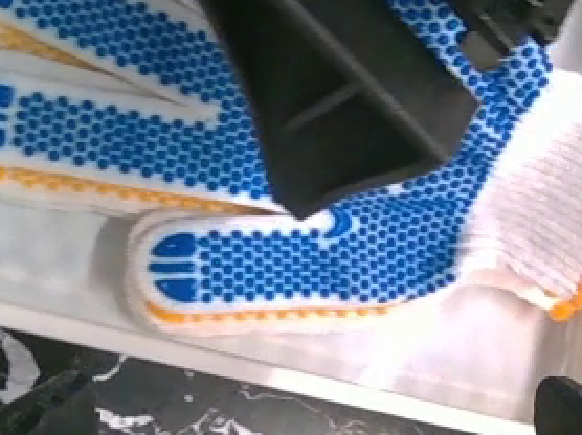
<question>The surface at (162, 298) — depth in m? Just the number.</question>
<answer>0.257</answer>
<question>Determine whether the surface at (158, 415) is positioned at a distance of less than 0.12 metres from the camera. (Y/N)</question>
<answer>N</answer>
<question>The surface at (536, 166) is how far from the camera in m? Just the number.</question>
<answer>0.254</answer>
